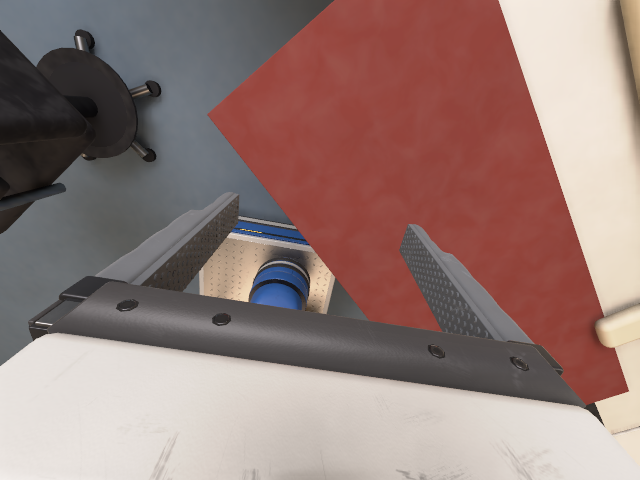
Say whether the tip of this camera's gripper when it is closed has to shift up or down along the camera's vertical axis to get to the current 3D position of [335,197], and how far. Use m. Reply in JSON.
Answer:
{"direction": "up", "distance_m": 0.055}

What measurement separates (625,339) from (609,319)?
0.166 feet

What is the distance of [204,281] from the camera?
1084 mm

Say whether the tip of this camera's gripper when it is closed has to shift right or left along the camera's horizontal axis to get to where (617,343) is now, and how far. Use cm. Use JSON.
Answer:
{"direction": "right", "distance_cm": 56.4}

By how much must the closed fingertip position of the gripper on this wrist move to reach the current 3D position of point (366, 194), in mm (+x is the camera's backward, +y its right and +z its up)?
(-219, 72, 59)

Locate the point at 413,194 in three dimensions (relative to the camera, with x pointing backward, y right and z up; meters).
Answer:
(-0.424, 0.148, 0.072)

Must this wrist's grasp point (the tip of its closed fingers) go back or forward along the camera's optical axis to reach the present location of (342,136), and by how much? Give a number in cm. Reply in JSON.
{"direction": "forward", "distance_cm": 18.3}

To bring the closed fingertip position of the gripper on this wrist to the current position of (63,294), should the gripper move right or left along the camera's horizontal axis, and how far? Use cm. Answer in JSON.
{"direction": "left", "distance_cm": 7.9}

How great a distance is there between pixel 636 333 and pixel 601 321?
0.06m

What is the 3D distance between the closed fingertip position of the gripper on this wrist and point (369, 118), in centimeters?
24.4

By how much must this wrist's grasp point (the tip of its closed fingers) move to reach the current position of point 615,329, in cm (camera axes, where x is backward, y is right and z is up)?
(-28.9, 54.5, -17.9)

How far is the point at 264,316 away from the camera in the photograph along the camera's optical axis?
0.07 meters

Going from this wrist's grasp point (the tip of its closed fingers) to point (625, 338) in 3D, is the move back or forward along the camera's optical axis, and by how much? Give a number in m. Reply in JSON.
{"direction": "forward", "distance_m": 0.297}

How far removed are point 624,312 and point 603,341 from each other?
6.8 centimetres

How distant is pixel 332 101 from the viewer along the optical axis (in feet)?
1.22

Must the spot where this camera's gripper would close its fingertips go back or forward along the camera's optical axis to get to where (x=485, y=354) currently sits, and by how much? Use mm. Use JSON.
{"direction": "back", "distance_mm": 132}

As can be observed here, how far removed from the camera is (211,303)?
0.07 meters

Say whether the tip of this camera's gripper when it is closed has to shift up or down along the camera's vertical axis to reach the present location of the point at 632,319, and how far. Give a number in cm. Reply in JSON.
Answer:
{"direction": "down", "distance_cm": 15.8}

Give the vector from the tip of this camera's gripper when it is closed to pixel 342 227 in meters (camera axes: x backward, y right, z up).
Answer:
(-0.244, 0.036, 0.008)

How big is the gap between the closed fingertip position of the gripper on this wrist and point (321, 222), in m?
0.24
